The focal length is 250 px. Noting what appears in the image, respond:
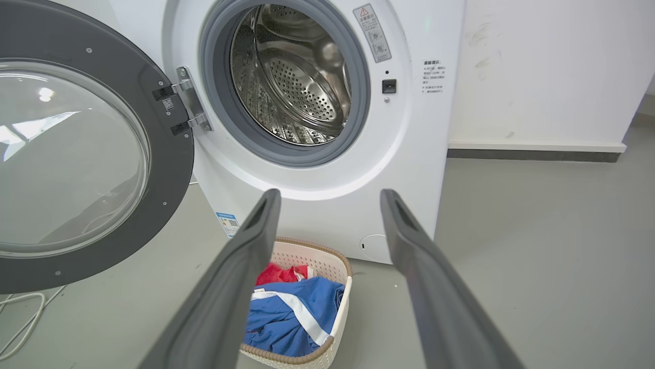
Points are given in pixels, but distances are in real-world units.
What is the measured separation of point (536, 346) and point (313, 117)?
2.715 ft

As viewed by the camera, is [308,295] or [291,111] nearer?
[308,295]

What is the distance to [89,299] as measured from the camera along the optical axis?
0.737 meters

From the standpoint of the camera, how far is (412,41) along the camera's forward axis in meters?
0.342

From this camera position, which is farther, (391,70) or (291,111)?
(291,111)

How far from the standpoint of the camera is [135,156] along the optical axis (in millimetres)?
462

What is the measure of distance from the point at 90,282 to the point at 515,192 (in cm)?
142.9

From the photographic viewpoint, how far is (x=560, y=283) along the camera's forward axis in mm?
571

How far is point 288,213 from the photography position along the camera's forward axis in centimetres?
63.9

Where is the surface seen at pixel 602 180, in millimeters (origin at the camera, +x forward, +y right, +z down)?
(809, 937, -5)

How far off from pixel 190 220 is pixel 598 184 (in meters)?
1.454

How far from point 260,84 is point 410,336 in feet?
2.731

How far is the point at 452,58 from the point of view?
33.9cm

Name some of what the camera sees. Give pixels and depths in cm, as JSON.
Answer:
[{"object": "dark skirting", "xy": [532, 154], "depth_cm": 93.8}]

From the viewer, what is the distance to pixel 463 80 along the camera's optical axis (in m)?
0.855

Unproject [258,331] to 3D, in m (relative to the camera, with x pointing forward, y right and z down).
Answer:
(0.523, -0.139, 0.313)

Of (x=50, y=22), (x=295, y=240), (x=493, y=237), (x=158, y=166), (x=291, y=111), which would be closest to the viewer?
(x=50, y=22)

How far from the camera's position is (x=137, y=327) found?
0.642 metres
